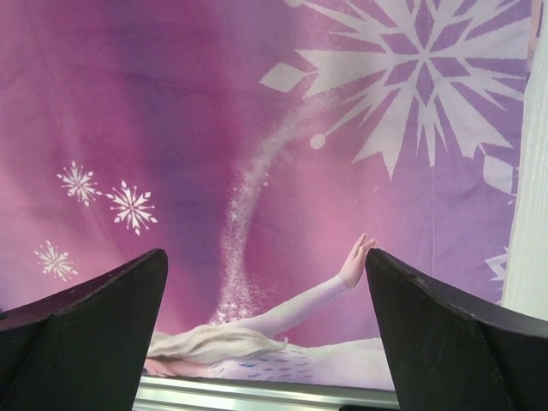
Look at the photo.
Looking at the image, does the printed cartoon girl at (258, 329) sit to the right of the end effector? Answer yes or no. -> No.
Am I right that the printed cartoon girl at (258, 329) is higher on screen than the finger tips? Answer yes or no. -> No.
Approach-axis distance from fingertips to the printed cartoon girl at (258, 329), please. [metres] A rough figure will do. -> 0.03 metres.
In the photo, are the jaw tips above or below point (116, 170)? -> Below.
